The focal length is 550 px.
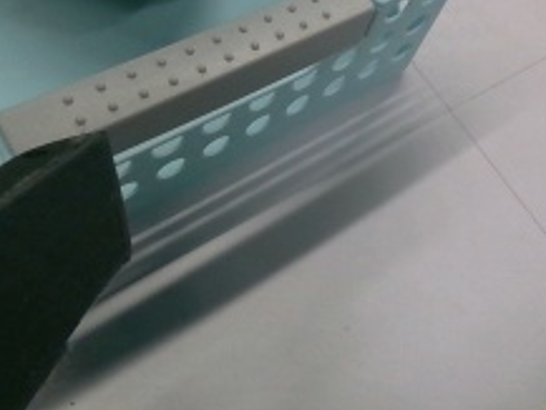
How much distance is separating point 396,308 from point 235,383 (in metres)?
0.056

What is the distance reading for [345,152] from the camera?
0.646 ft

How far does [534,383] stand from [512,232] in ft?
0.173

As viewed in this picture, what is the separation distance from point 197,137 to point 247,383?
74 mm

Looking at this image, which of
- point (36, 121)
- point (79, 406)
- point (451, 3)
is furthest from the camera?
point (451, 3)

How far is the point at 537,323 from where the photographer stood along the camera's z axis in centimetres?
17.6

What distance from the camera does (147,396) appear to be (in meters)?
0.162

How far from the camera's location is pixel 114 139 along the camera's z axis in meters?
0.107

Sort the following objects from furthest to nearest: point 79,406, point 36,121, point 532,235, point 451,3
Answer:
point 451,3
point 532,235
point 79,406
point 36,121

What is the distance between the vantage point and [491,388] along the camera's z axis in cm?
16.7

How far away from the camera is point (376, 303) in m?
0.176

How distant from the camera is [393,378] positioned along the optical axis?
167 mm

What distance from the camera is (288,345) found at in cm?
16.9

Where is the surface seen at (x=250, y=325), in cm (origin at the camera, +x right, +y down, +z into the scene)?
(-0.6, 3.7, 17.1)

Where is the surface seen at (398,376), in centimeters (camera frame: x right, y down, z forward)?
(4.0, 5.4, 16.7)

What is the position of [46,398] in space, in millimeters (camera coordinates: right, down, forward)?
(-62, 54, 161)

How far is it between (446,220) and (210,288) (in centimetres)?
8.5

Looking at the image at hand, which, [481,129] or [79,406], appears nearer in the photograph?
[79,406]

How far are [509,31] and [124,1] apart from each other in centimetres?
15.8

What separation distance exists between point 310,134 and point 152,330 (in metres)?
0.085

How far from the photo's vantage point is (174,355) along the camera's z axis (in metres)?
0.167

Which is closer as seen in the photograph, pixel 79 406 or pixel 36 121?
pixel 36 121

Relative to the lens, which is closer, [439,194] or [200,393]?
[200,393]
